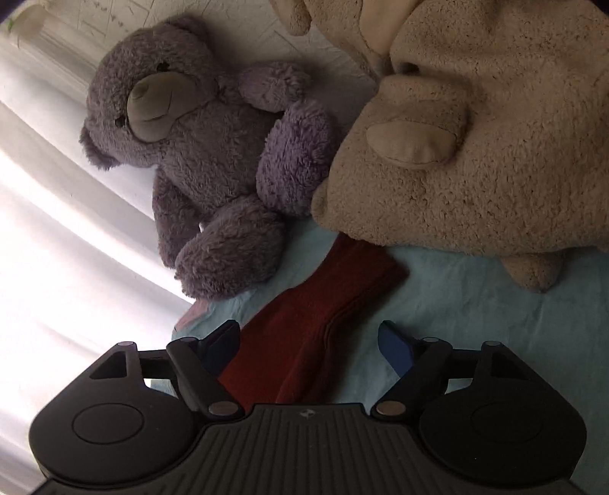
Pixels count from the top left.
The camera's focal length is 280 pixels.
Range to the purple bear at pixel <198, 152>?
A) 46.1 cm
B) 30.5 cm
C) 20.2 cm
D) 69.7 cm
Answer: B
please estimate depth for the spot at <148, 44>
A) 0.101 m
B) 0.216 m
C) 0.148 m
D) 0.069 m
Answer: B
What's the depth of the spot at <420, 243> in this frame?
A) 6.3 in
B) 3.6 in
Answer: A
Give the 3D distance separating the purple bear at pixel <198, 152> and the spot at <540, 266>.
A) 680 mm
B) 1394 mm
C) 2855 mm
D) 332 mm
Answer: D
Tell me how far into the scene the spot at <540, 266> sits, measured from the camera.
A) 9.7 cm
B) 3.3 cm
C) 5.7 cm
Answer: A
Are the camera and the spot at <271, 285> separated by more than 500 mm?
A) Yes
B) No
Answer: B
